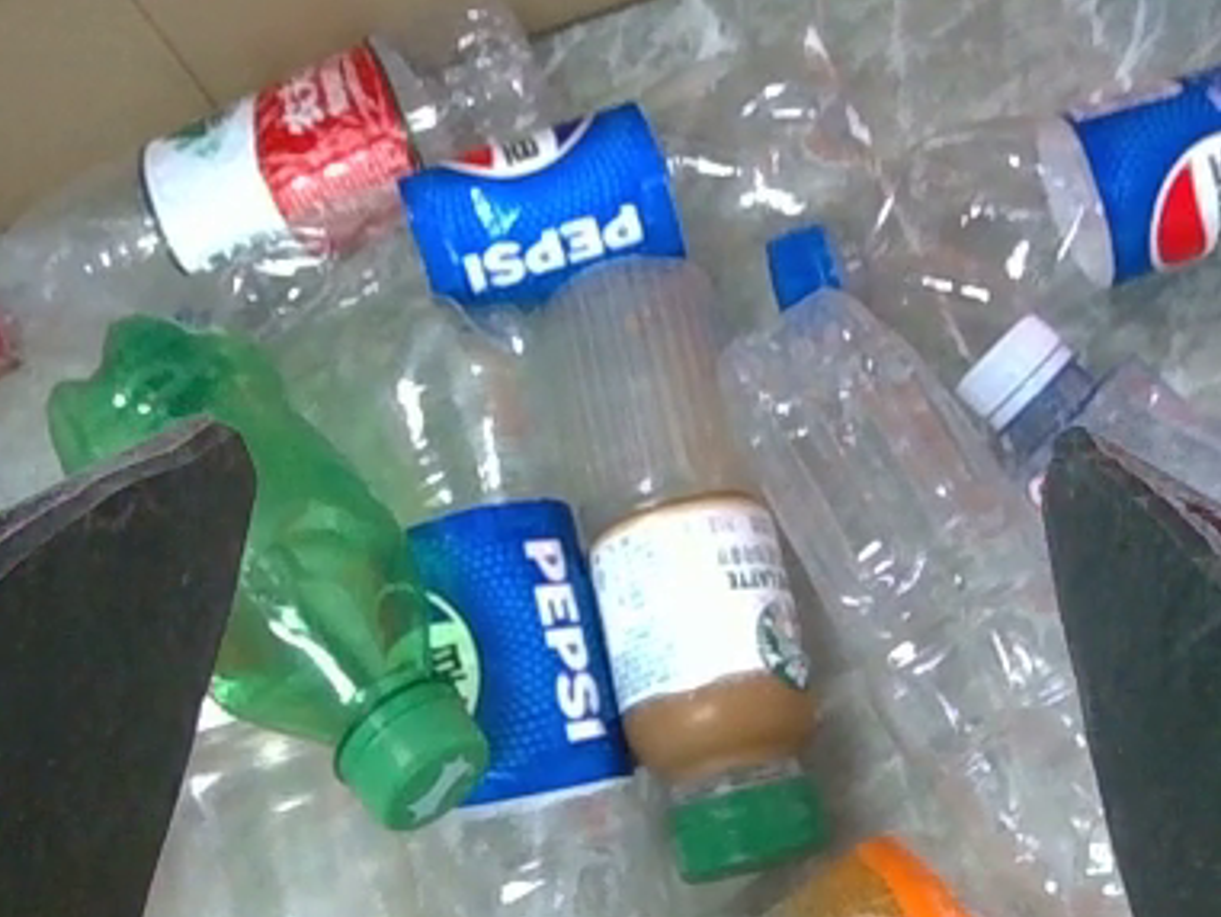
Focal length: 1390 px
[INFO] the brown-filled bottle at column 687, row 559 maximum length: 0.169 m
[INFO] estimated width of the brown-filled bottle at column 687, row 559: 0.052 m
[INFO] the green bottle at column 318, row 671 observed depth: 0.318 m
